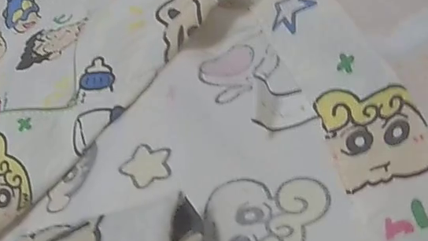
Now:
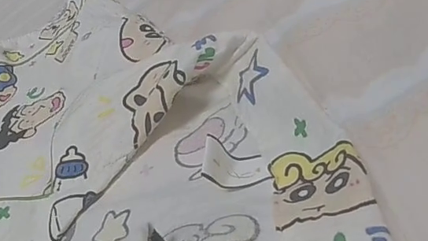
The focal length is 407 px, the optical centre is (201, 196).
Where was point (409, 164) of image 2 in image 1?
out of view
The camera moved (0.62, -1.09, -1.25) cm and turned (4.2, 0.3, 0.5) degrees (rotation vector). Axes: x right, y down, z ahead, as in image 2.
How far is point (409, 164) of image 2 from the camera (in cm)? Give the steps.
In image 1: out of view, so can't triangulate
Estimated depth ≈ 13.2 cm
